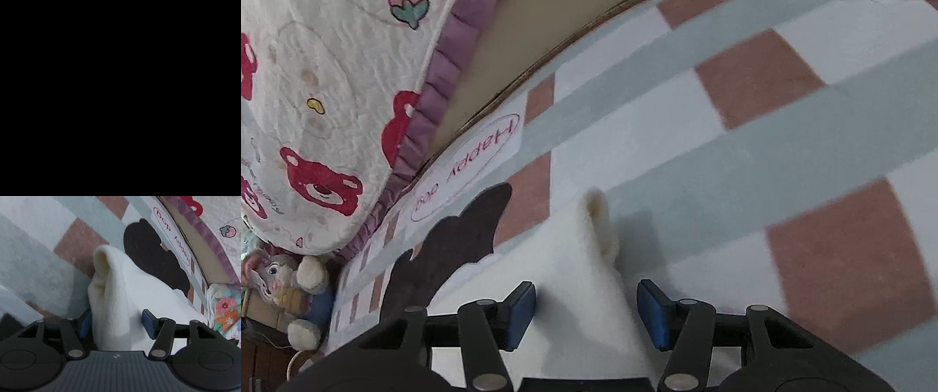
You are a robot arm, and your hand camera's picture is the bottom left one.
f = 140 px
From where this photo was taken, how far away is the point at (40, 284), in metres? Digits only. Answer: 0.125
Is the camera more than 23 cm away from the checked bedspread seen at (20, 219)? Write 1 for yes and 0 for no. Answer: 0
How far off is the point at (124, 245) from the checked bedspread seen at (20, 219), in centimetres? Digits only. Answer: 16.4
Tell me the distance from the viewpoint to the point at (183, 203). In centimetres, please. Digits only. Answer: 37.8
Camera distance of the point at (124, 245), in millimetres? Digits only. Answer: 223
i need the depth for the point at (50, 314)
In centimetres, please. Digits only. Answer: 13.0
